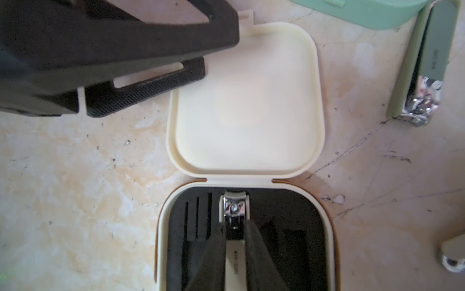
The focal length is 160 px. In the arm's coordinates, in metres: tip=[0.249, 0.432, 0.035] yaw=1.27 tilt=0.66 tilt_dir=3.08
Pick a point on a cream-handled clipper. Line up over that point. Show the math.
Cream-handled clipper: pixel (235, 210)
Going straight down, the gripper lands at: (234, 234)
Error right in the picture ≈ 0.000 m
Error up in the picture ≈ 0.014 m
Picture right, in the arm's axes = (cos(yaw), sin(yaw)) = (cos(1.27), sin(1.27)) = (0.296, 0.955)
Picture up, in the arm's axes = (-sin(yaw), cos(yaw)) = (-0.955, 0.296)
Move = error right × picture right + error up × picture up = 0.000 × (0.296, 0.955) + 0.014 × (-0.955, 0.296) = (-0.013, 0.004) m
New position = tip + move = (0.249, 0.432) + (-0.013, 0.004) = (0.236, 0.436) m
Length of the move = √((-0.013)² + 0.004²) = 0.014 m
Already lined up (within 0.02 m)? 0.014 < 0.02, so yes
